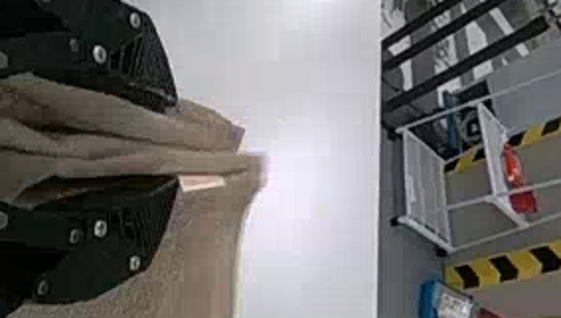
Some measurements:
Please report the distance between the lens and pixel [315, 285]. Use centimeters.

36.1 centimeters

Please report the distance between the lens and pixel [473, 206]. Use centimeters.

210.9 centimeters

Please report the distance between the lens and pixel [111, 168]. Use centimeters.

22.7 centimeters

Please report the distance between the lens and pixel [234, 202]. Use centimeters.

29.2 centimeters

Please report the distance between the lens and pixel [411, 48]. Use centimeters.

229.8 centimeters

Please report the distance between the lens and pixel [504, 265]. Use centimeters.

188.8 centimeters

